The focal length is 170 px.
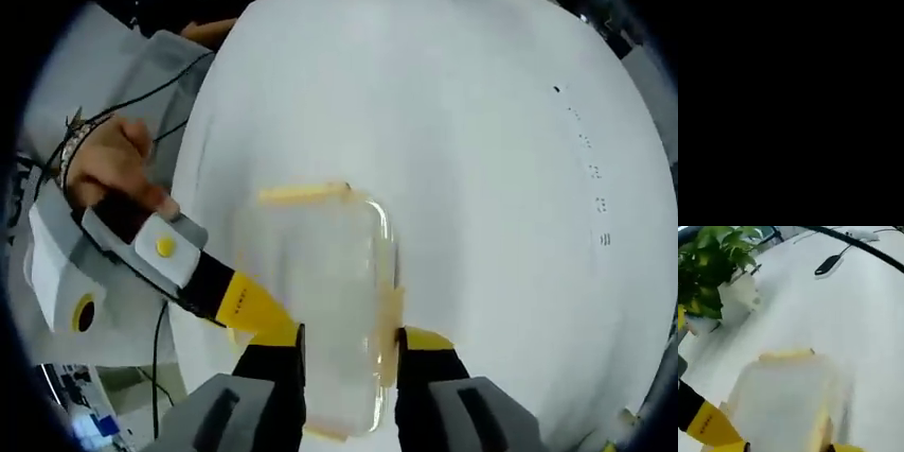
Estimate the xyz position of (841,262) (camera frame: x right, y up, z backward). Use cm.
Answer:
(14.4, 22.6, -45.4)

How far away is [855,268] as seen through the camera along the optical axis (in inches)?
15.16

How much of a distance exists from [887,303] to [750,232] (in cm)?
36.9

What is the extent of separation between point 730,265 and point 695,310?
151 mm

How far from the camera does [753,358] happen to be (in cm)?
33.2

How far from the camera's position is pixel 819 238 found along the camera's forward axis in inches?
34.84

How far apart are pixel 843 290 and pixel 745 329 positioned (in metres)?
0.263

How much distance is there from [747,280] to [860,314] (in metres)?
0.298

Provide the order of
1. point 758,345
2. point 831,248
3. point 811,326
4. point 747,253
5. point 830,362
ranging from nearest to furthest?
point 830,362
point 811,326
point 758,345
point 747,253
point 831,248

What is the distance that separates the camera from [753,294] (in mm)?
441

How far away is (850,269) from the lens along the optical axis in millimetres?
393

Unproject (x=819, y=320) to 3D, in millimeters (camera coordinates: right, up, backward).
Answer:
(51, 33, -304)

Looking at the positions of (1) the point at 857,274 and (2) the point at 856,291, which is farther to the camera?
(1) the point at 857,274

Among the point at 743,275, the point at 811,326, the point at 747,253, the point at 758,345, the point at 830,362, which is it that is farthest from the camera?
the point at 747,253

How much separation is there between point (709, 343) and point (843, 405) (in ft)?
1.665

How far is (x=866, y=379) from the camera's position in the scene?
0.180 m

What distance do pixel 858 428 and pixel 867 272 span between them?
33.2 centimetres

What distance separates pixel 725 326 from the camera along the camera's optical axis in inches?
21.73

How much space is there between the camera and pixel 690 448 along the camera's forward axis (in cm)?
24.3

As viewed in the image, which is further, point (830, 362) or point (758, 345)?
point (758, 345)

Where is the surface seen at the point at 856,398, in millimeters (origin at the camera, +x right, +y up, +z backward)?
(72, -63, -171)

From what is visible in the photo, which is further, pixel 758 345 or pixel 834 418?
pixel 758 345

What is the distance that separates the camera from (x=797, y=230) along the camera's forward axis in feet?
11.277
